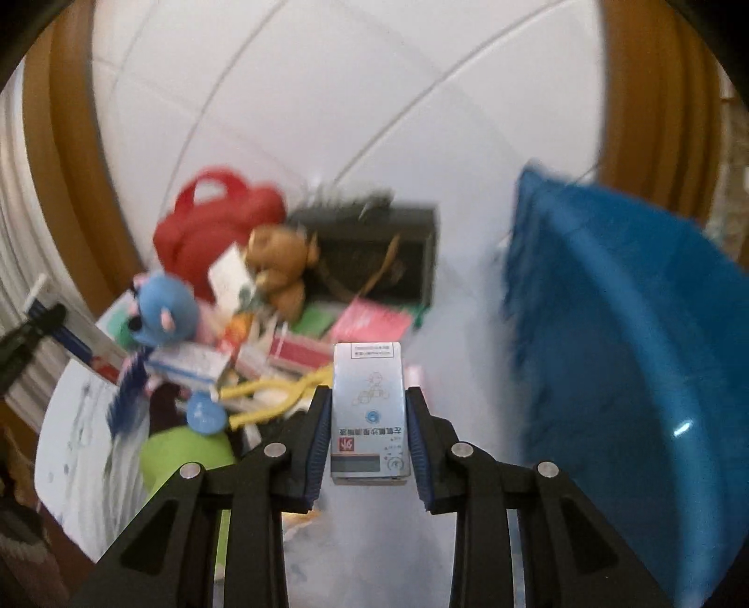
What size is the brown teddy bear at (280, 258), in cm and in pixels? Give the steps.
Physical span ≈ 11.8 cm
Edges: (267, 301), (290, 229)
Apparent span = √((290 - 267)² + (301 - 229)²) = 76 px
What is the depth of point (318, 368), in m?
0.380
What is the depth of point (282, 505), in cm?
6.1
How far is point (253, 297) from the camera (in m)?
0.402
